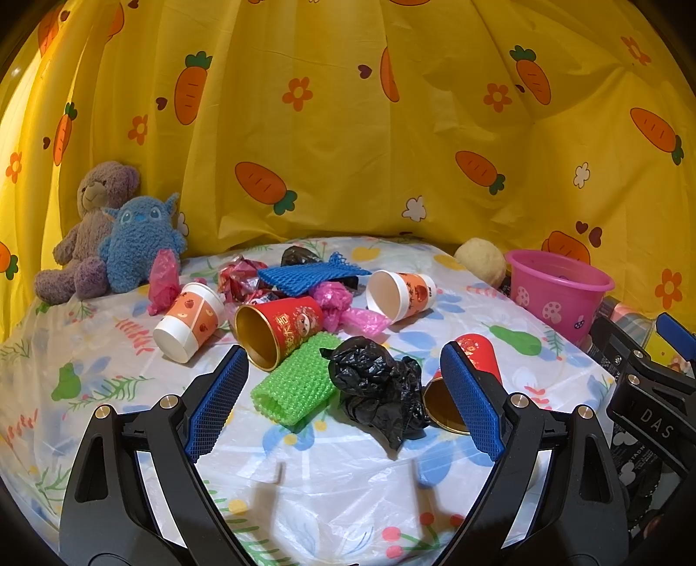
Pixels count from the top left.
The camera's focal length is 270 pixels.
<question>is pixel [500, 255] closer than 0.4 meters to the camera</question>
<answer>No.</answer>
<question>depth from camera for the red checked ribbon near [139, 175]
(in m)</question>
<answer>I'd need a view that shows the red checked ribbon, and this one doesn't.</answer>
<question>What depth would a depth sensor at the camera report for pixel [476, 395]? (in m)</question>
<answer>It's 0.075 meters away.</answer>
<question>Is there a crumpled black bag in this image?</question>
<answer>Yes.</answer>
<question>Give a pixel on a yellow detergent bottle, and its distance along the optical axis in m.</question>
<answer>I can't answer that: there isn't a yellow detergent bottle in the photo.</answer>
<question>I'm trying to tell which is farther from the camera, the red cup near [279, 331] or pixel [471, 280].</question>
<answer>Probably pixel [471, 280].</answer>
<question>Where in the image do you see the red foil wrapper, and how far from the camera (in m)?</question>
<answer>[239, 279], 0.366 meters</answer>
